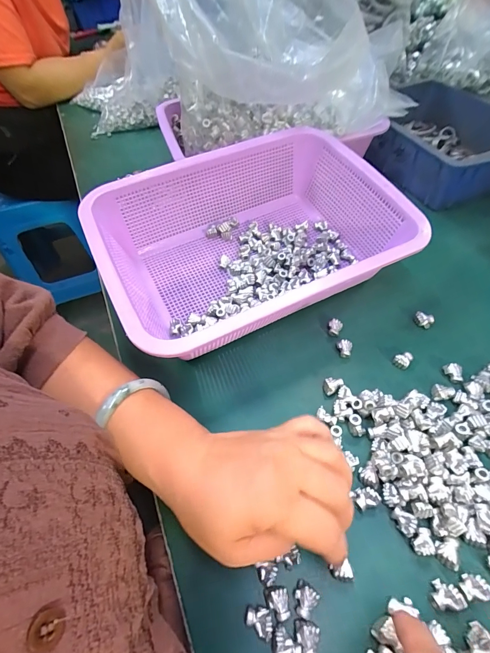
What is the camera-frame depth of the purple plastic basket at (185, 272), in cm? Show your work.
Opposite edges: (122, 328), (409, 199)
Physical size across the line of sight ≈ 34.1 cm
Apparent size = sqrt((409 - 122)^2 + (328 - 199)^2) = 315 px
Focal length ≈ 330 px
Depth = focal length * physical size / apparent size = 330 * 34.1 / 315 = 35.7 cm
